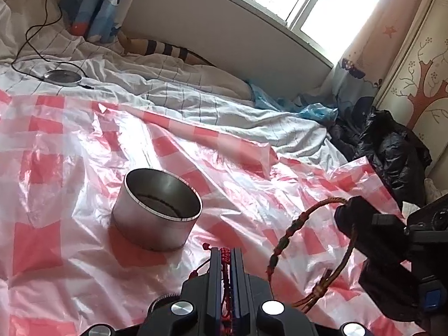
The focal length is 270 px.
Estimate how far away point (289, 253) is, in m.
0.398
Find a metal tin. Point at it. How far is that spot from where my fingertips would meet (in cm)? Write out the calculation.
Where the fingertips would meet: at (220, 258), depth ≈ 13.1 cm
Metal tin: at (161, 226), depth ≈ 26.6 cm
Ahead = object depth - fingertip depth = 26.6 - 13.1 = 13.5 cm
Right of the fingertips ≈ -6.0 cm
Down from the fingertips ≈ 0.4 cm
Distance = √(ahead² + right² + down²) = √(13.5² + (-6.0)² + 0.4²) = 14.8 cm
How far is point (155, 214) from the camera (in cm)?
26.0
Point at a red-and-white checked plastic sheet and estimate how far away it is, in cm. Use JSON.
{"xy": [1, 257], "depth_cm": 17.5}
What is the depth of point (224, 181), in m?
0.491
